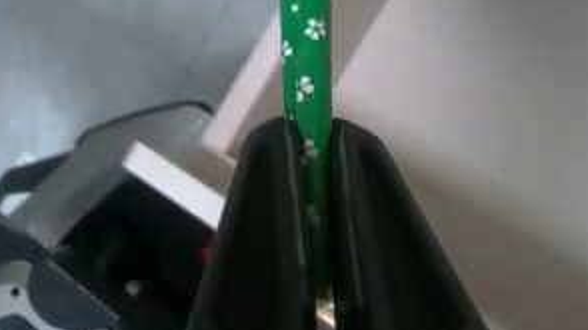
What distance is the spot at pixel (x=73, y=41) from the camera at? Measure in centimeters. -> 102.2 centimetres.
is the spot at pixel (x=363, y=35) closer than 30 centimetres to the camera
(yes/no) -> No.
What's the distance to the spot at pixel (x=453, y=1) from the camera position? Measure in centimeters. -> 49.4 centimetres.
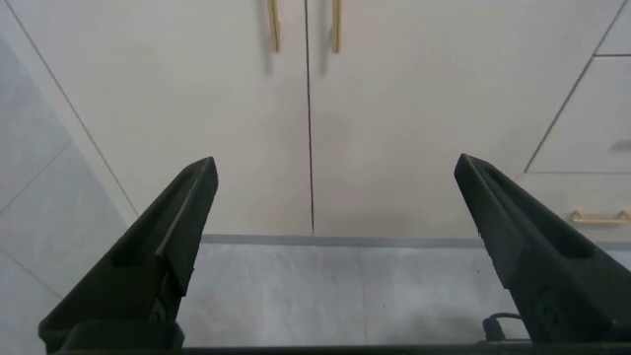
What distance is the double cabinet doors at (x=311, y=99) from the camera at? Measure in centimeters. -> 48.2 centimetres.
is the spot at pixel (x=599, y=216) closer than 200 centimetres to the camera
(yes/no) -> Yes.
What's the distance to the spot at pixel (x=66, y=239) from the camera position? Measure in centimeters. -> 55.3 centimetres.
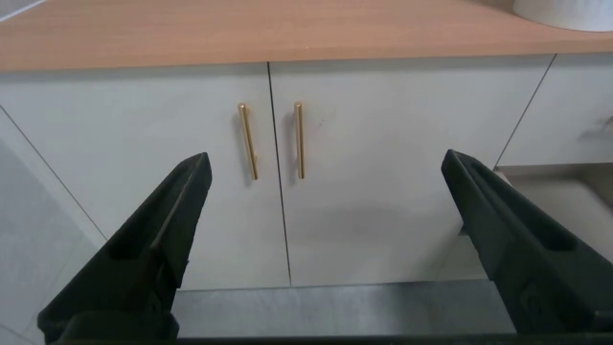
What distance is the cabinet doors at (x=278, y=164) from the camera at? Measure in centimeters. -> 51.7 centimetres.
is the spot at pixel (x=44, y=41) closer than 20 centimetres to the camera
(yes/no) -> No.
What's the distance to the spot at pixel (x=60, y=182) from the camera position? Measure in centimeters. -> 53.3 centimetres.
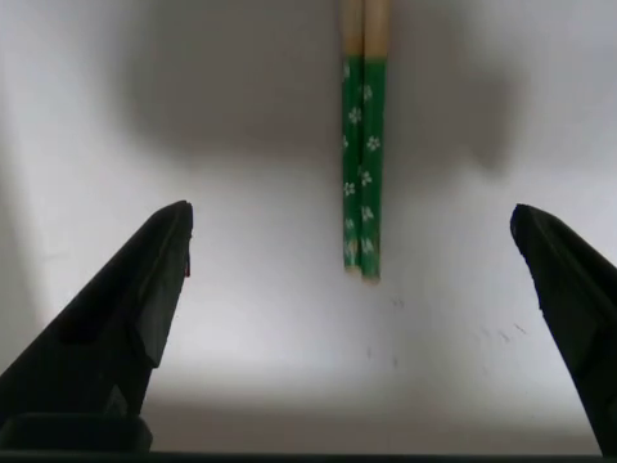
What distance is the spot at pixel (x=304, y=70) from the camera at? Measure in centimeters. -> 13.7 centimetres.
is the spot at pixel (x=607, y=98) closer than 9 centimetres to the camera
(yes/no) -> No.
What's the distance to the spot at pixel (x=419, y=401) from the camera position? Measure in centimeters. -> 18.7 centimetres.
